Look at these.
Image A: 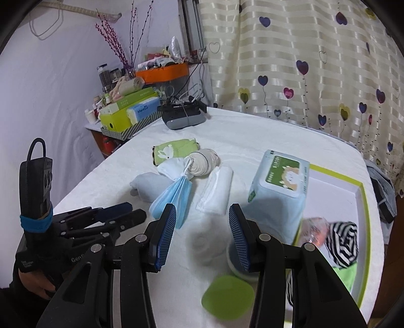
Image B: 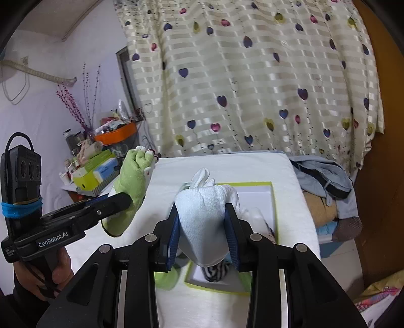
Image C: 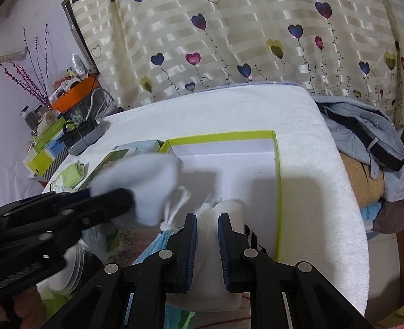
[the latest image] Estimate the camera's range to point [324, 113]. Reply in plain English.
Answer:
About 43.1 cm from the camera.
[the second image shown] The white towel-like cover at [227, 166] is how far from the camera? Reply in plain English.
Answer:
It's about 55.5 cm away.
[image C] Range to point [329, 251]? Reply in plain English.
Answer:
Estimated at 11.2 cm.
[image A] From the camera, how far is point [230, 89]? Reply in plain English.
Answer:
60.0 cm, roughly.
